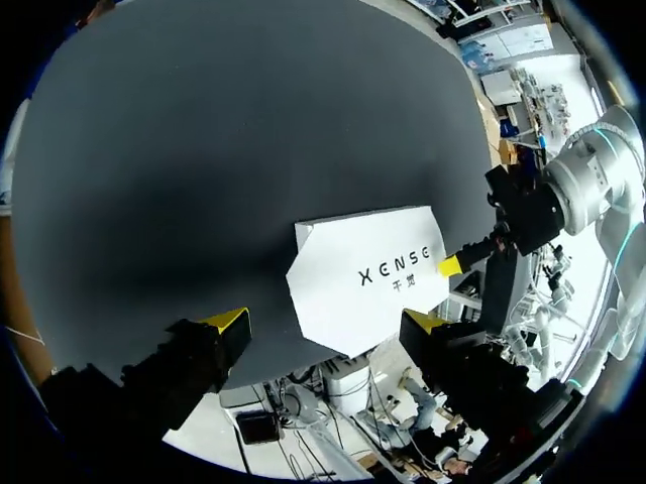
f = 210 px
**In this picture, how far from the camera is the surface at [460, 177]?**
Approximately 39.8 cm.

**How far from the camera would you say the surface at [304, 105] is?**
Its depth is about 23.1 cm.

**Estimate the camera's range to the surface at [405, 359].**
Estimated at 165.2 cm.

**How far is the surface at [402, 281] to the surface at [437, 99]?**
They're about 40.8 cm apart.

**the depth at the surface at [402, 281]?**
Close to 24.7 cm.

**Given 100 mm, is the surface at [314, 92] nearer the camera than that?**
No.

